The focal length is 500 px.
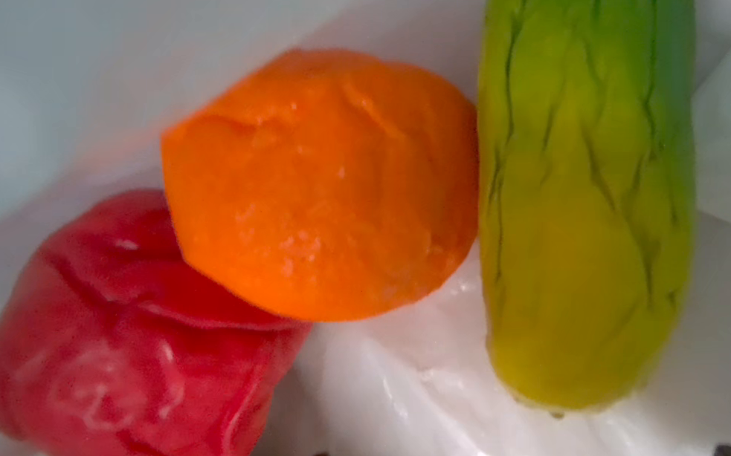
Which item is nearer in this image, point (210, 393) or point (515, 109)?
point (515, 109)

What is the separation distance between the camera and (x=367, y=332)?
0.17 meters

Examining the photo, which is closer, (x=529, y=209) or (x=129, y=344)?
(x=529, y=209)

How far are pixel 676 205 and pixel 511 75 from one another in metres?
0.04

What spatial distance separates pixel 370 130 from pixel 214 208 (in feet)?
0.11

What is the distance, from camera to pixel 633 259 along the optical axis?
0.09m

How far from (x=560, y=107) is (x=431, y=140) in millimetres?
29

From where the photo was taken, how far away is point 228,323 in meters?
0.14

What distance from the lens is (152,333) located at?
0.14 meters

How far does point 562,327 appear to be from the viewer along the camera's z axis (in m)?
0.09

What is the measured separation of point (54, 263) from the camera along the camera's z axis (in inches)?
5.60

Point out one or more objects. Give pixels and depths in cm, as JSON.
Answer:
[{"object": "yellow-green mango", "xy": [586, 125], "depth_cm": 8.7}]

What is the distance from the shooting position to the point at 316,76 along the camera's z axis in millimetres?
105

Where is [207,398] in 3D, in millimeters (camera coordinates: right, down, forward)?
(-35, 38, 142)

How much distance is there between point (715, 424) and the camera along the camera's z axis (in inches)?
4.56

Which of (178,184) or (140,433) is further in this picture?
(140,433)

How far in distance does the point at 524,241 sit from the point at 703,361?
69mm

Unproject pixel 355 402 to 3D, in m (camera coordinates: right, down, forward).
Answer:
(0.000, 0.054, 0.180)
